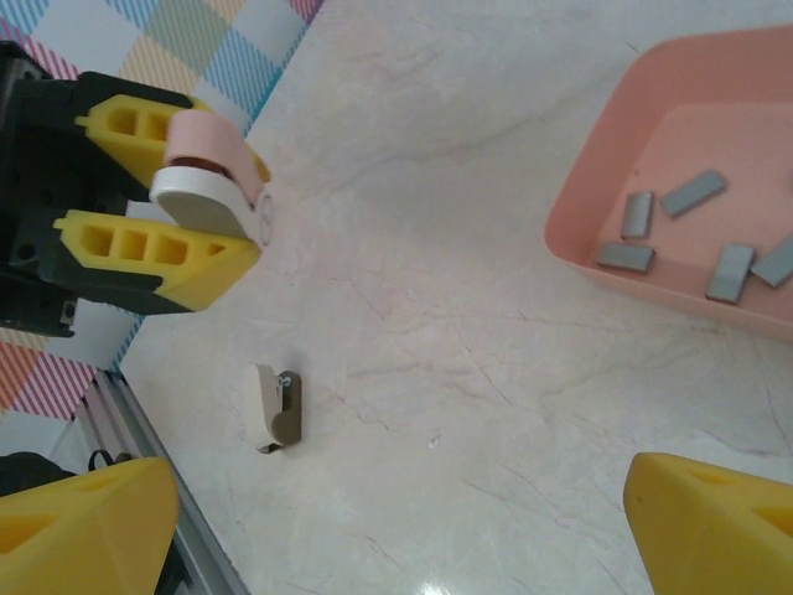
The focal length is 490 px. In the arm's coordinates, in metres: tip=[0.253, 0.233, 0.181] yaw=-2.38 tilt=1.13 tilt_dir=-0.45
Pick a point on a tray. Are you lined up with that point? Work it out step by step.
Tray: at (706, 136)
Going straight down, the gripper lands at: (639, 544)
Offset right in the image ≈ 0.085 m
Offset up in the image ≈ 0.189 m
Image right, in the arm's axes = (cos(yaw), sin(yaw)) = (cos(-2.38), sin(-2.38)) = (-0.724, -0.690)
Image up, in the arm's axes = (-sin(yaw), cos(yaw)) = (0.690, -0.724)
Move = offset right * image right + offset up * image up = 0.085 * (-0.724, -0.690) + 0.189 * (0.690, -0.724) = (0.069, -0.195) m
Goal = tip + move = (0.253, 0.233) + (0.069, -0.195) = (0.322, 0.038) m
Distance to move = sqrt(0.069^2 + (-0.195)^2) = 0.207 m
Lined up (within 0.02 m)? 0.207 >= 0.02, so no
